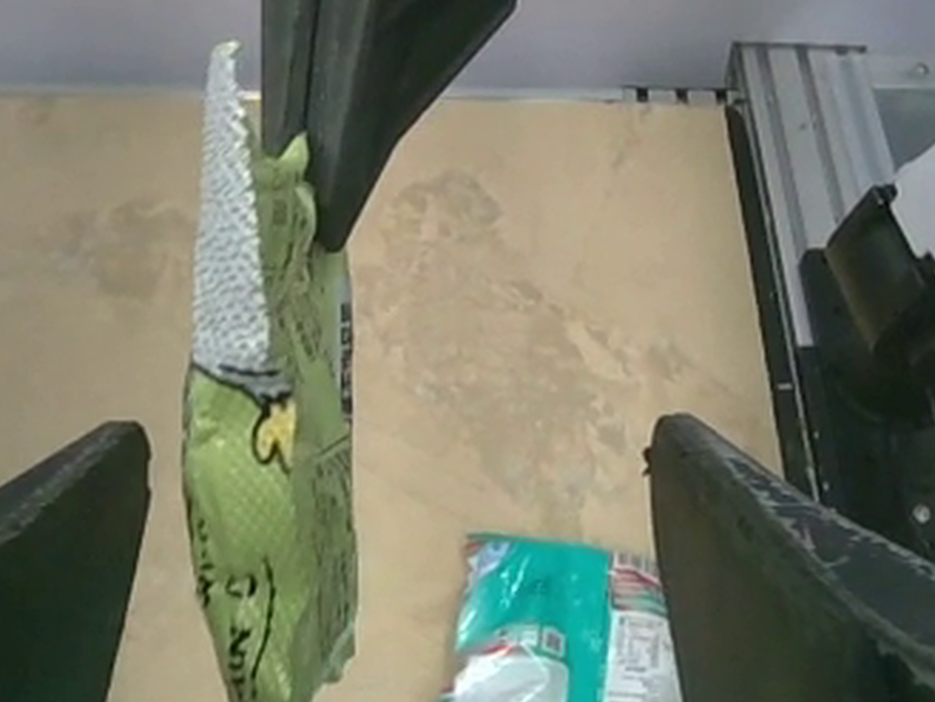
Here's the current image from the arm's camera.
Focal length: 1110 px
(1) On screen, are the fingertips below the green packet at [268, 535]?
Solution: no
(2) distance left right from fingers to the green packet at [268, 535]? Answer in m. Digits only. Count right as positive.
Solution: -0.013
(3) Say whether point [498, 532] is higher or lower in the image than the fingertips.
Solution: lower
